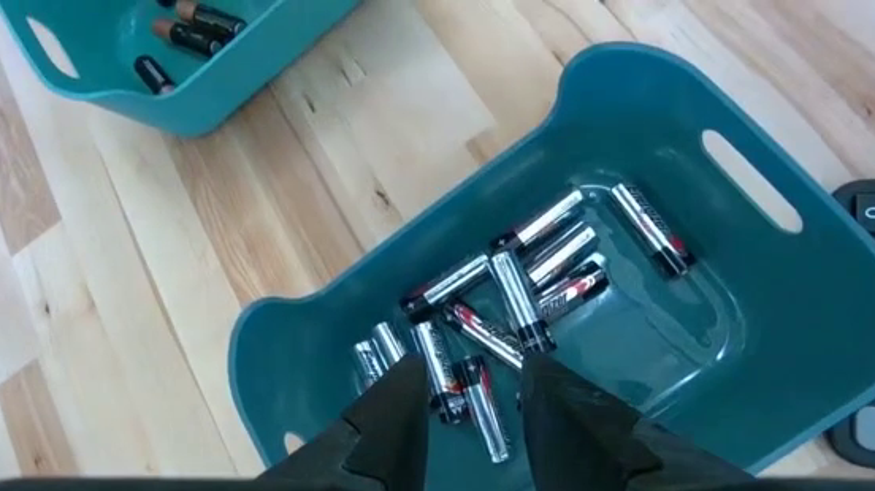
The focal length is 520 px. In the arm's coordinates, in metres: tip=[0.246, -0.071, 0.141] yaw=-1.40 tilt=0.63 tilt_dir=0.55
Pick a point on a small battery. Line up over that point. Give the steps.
Small battery: at (469, 369)
Going straight down, the gripper lands at: (524, 395)
Offset right in the picture ≈ -0.023 m
Offset up in the picture ≈ 0.012 m
Picture right, in the arm's axes = (cos(yaw), sin(yaw)) = (cos(-1.40), sin(-1.40)) = (0.170, -0.985)
Picture up, in the arm's axes = (-sin(yaw), cos(yaw)) = (0.985, 0.170)
Move = offset right · picture right + offset up · picture up = -0.023 · (0.170, -0.985) + 0.012 · (0.985, 0.170) = (0.008, 0.025) m
New position = tip + move = (0.246, -0.071) + (0.008, 0.025) = (0.254, -0.046) m
Length of the move = √(0.008² + 0.025²) = 0.026 m
Lined up to begin with (within 0.02 m)? 0.026 ≥ 0.02, so no
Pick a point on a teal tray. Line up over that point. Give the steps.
Teal tray: at (748, 349)
Going straight down, the gripper lands at: (524, 395)
Offset right in the picture ≈ 0.096 m
Offset up in the picture ≈ 0.019 m
Picture right, in the arm's axes = (cos(yaw), sin(yaw)) = (cos(-1.40), sin(-1.40)) = (0.170, -0.985)
Picture up, in the arm's axes = (-sin(yaw), cos(yaw)) = (0.985, 0.170)
Move = offset right · picture right + offset up · picture up = 0.096 · (0.170, -0.985) + 0.019 · (0.985, 0.170) = (0.035, -0.091) m
New position = tip + move = (0.246, -0.071) + (0.035, -0.091) = (0.281, -0.162) m
Length of the move = √(0.035² + (-0.091)²) = 0.097 m
Lined up to begin with (within 0.02 m)? 0.097 ≥ 0.02, so no
